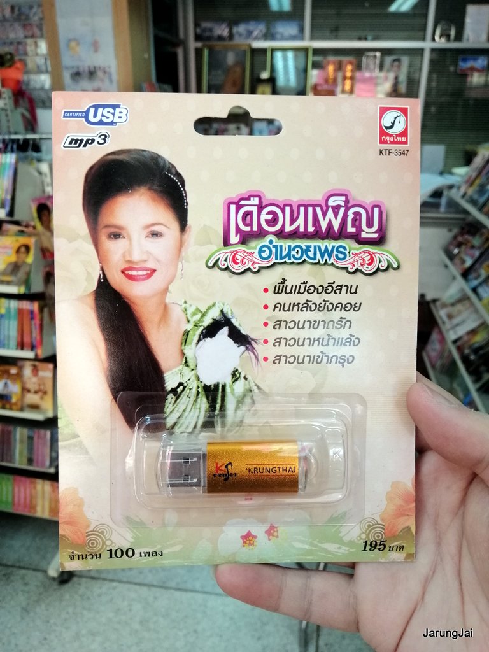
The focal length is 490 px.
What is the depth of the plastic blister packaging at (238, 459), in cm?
17.2
